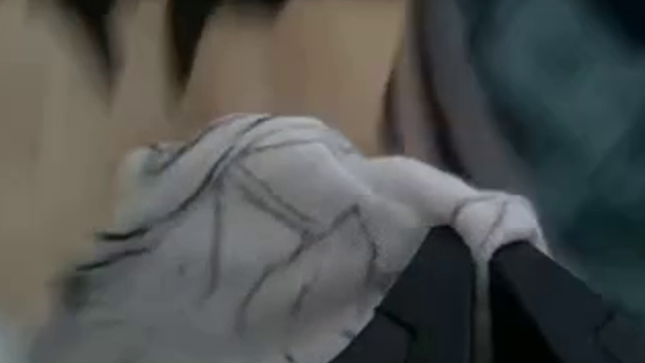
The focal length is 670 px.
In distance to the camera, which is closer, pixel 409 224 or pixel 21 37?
pixel 409 224

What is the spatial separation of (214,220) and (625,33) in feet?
1.571

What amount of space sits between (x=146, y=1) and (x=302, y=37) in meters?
0.139

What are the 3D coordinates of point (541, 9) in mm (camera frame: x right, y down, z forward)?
(157, -123, 453)

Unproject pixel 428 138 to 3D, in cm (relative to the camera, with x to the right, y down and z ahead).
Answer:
(6.7, -2.7, 41.0)

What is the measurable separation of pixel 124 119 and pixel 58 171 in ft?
0.205

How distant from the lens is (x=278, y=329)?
0.131 m

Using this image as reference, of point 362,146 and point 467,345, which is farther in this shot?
point 362,146

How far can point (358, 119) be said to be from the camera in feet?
1.888

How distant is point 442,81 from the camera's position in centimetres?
38.2

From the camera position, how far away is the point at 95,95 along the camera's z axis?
0.526 m

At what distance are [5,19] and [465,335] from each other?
1.846ft

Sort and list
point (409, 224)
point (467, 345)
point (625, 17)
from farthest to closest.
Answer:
point (625, 17) → point (409, 224) → point (467, 345)

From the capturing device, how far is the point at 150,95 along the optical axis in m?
0.539

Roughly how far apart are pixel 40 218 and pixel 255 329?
0.366 metres

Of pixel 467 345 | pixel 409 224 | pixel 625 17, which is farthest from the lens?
pixel 625 17

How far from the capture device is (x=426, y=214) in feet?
0.369

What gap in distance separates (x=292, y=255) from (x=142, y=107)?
1.399 ft

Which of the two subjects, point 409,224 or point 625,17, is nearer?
point 409,224

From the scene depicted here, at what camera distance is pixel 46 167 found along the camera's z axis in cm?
48.2

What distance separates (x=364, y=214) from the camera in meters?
0.122

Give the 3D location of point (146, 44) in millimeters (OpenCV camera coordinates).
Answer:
(-143, -115, 567)

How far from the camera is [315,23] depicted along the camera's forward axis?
63.4cm
